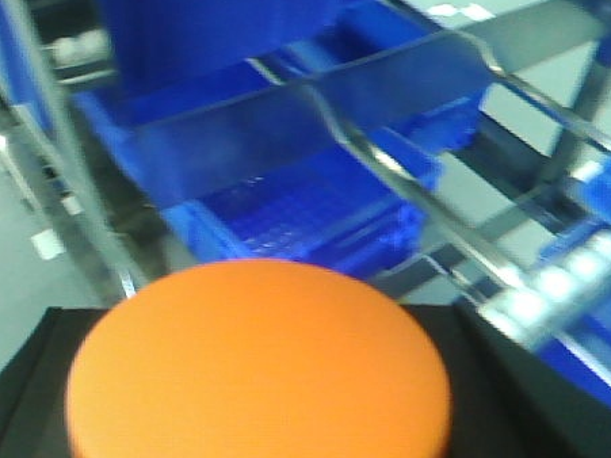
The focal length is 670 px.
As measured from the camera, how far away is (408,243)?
0.916m

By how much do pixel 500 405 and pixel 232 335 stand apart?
0.037m

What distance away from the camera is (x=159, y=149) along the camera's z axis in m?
0.470

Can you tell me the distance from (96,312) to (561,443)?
68 millimetres

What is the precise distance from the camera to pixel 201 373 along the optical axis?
0.269 feet

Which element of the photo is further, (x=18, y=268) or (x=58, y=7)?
(x=18, y=268)

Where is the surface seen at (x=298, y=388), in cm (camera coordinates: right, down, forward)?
(-0.1, 1.9, 8.1)

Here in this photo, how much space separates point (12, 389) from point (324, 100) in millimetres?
477

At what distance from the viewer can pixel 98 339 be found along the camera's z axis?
8.7 cm

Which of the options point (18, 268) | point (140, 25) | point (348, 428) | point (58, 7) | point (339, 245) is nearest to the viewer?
point (348, 428)

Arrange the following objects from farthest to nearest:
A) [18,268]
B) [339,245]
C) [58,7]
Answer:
1. [18,268]
2. [339,245]
3. [58,7]

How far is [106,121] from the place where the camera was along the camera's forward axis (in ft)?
1.387

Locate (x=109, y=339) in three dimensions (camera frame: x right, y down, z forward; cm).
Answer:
(-2.5, 1.4, 8.7)

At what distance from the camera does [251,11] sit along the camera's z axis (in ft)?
1.820

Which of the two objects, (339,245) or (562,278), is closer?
(562,278)

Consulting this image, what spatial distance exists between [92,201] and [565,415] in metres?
0.425

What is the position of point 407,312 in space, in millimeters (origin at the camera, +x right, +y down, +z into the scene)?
(15, 12, 102)

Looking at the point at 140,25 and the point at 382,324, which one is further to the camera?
the point at 140,25

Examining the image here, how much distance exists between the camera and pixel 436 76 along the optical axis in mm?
633

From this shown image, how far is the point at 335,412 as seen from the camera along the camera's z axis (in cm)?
8.0

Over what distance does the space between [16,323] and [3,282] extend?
3.88 inches

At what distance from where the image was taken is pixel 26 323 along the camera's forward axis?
3.993 ft
